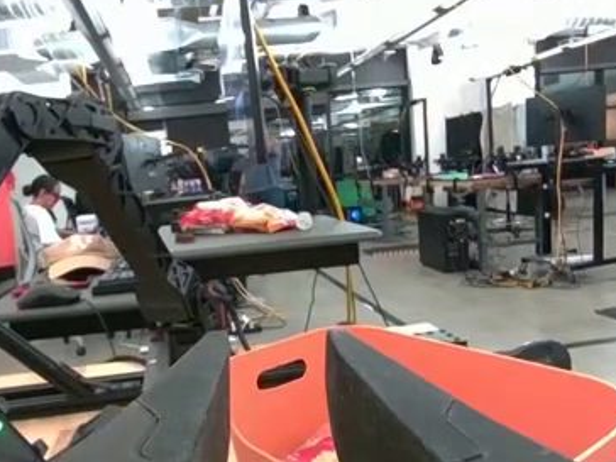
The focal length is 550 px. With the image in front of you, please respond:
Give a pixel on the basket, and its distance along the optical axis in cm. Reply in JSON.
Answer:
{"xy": [489, 391], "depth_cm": 45.1}

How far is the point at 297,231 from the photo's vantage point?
1.157 m

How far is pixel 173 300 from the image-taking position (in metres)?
0.660

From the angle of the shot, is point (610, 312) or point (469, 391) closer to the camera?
point (469, 391)

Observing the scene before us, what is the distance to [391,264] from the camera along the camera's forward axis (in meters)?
5.385

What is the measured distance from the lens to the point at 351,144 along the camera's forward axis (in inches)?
227.97

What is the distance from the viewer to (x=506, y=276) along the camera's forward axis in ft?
14.663

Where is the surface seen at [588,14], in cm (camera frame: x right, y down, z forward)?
(256.1, -200.1, 553.3)

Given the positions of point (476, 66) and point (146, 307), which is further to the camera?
point (476, 66)

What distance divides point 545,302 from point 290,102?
314.2 cm

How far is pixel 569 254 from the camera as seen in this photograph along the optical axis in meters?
4.673

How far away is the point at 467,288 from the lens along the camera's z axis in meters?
4.322

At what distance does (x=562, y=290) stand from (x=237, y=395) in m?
4.081

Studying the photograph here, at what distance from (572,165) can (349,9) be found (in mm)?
2326

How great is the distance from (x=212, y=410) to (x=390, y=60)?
6.017 m

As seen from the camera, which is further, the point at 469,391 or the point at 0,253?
the point at 0,253

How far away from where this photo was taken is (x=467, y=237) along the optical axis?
497.7 centimetres

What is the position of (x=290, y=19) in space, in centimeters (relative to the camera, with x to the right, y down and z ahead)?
(-18.0, -191.4, 504.5)
